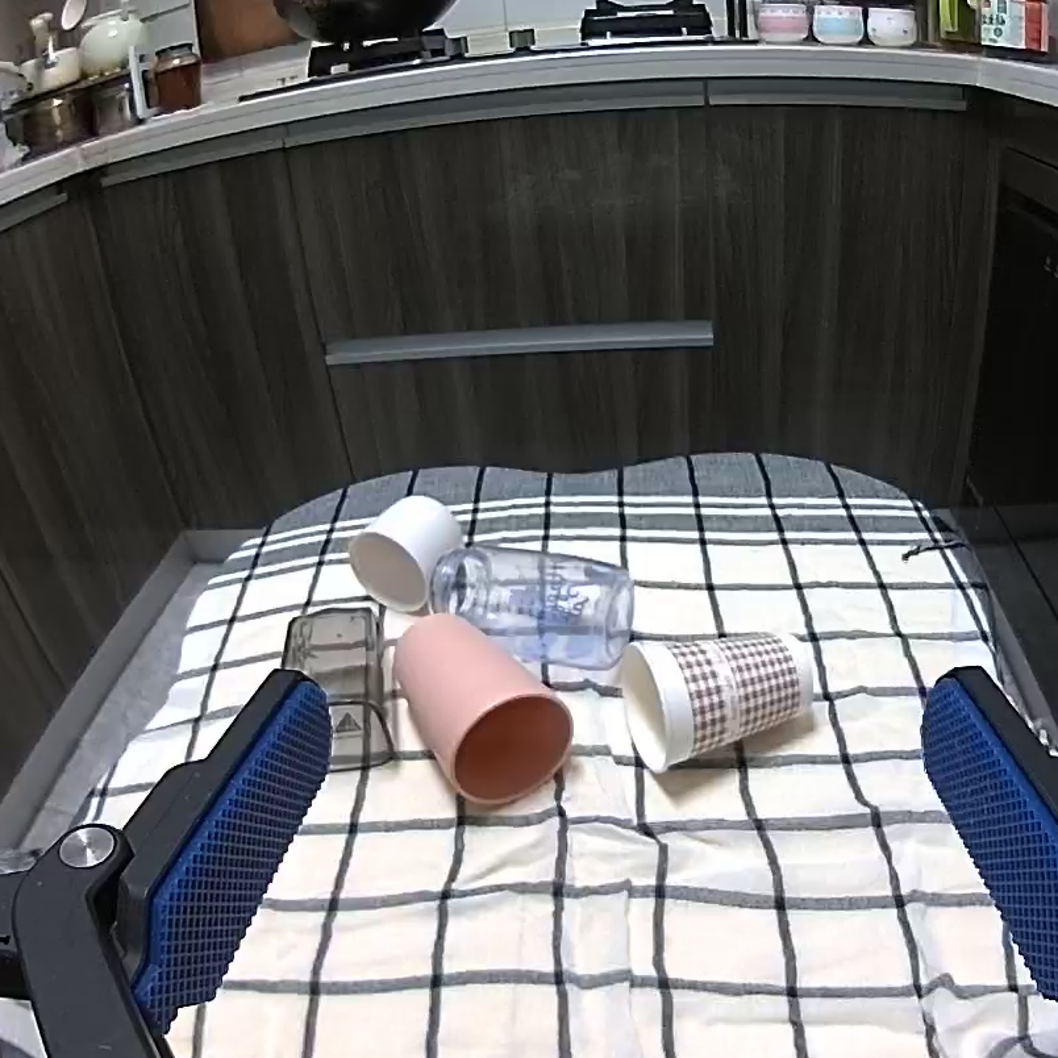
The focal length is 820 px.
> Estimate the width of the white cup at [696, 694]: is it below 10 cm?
Yes.
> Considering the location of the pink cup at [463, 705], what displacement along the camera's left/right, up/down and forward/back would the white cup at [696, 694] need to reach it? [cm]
12.0 cm to the left / 0.4 cm down / 1.1 cm back.
